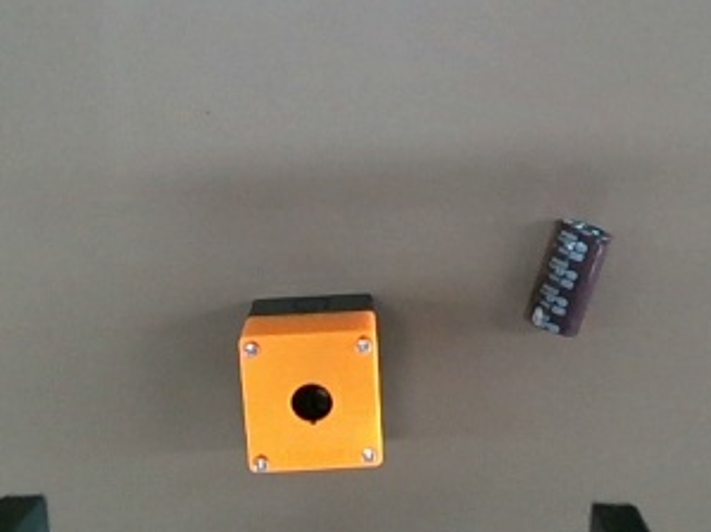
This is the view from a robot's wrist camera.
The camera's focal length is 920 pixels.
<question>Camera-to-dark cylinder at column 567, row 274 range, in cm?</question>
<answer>52.0 cm</answer>
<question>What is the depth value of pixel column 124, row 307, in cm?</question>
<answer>54.7 cm</answer>
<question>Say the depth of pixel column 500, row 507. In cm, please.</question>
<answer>58.8 cm</answer>
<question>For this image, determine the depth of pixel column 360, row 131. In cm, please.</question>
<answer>51.7 cm</answer>
